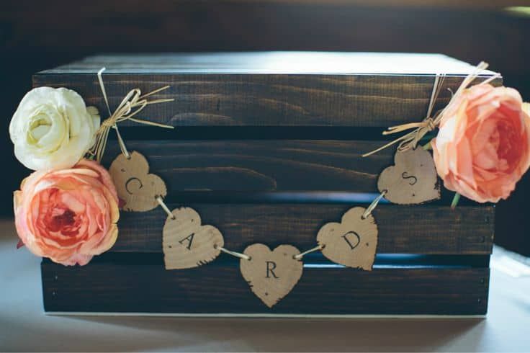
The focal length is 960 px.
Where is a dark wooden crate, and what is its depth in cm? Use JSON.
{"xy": [279, 186], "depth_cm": 95.0}
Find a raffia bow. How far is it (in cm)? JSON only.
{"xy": [430, 119], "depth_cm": 93.2}
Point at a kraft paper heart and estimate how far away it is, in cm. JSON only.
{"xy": [189, 240], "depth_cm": 96.0}
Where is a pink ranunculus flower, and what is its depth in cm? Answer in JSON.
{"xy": [68, 213], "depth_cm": 91.6}
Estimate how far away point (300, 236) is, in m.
0.96
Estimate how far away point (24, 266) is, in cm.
110.0
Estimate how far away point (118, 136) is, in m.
0.94
